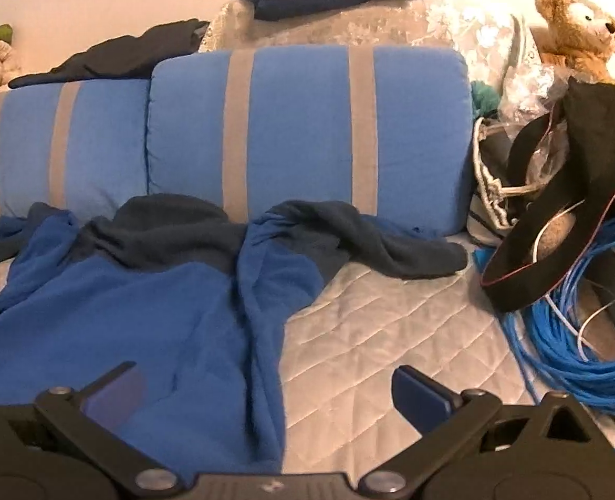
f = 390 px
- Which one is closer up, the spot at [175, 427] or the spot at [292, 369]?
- The spot at [175, 427].
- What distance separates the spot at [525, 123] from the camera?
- 542 millimeters.
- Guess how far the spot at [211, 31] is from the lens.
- 692 millimeters.
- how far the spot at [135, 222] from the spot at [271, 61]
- 360 millimeters.
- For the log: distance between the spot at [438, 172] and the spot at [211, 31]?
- 520 millimeters.
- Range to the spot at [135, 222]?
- 585 millimeters.
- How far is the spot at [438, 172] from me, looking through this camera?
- 613 millimeters.
